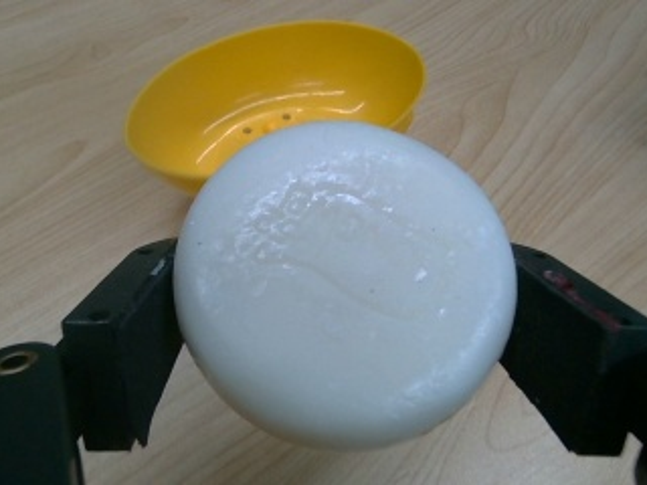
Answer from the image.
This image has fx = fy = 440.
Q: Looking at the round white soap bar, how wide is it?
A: 60 mm
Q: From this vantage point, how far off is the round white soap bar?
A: 74 mm
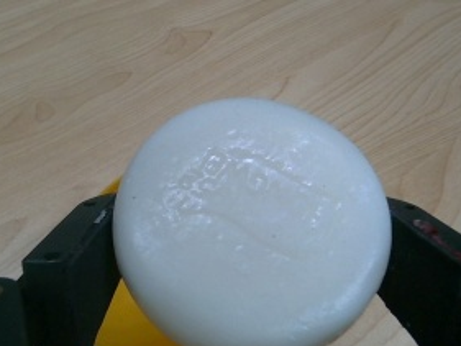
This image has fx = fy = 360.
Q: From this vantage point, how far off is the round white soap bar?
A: 74 mm
